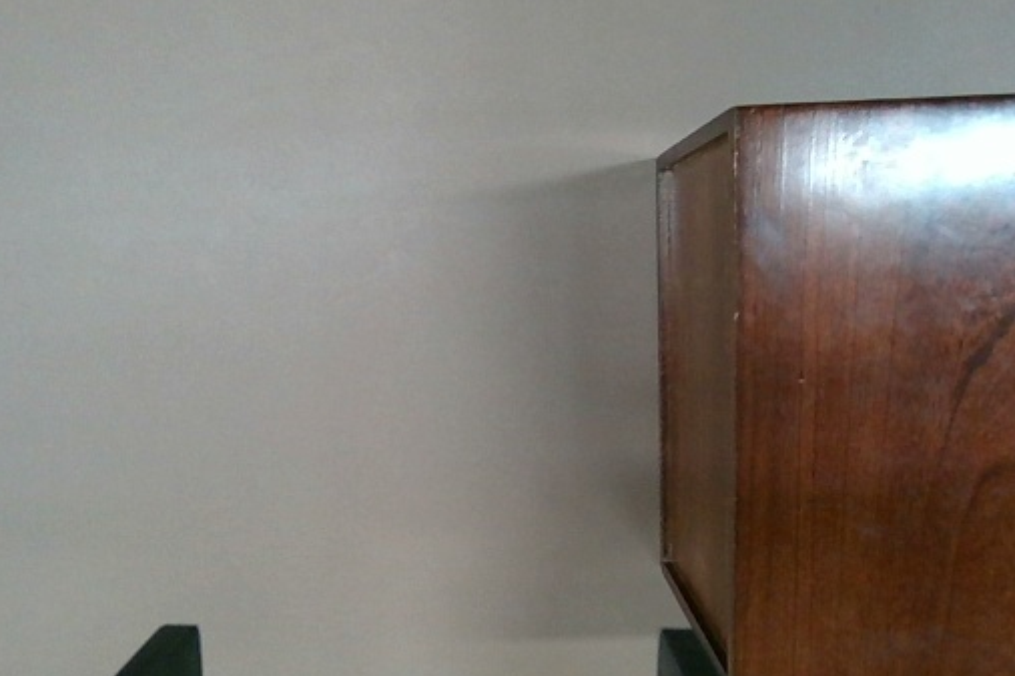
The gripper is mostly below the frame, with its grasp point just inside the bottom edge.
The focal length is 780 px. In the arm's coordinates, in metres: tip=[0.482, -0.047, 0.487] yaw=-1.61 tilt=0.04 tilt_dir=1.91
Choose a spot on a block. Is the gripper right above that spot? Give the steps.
Block: at (887, 271)
Going straight down, the gripper lands at: (485, 390)
Offset right in the image ≈ 0.228 m
Offset up in the image ≈ 0.088 m
Image right, in the arm's axes = (cos(yaw), sin(yaw)) = (cos(-1.61), sin(-1.61)) = (-0.039, -0.999)
Image up, in the arm's axes = (-sin(yaw), cos(yaw)) = (0.999, -0.039)
Move = offset right × image right + offset up × image up = 0.228 × (-0.039, -0.999) + 0.088 × (0.999, -0.039) = (0.079, -0.231) m
Target = tip + move = (0.482, -0.047) + (0.079, -0.231) = (0.561, -0.278) m
Length of the move = √(0.079² + (-0.231)²) = 0.244 m
Lined up (within 0.02 m)? 0.244 ≥ 0.02, so no
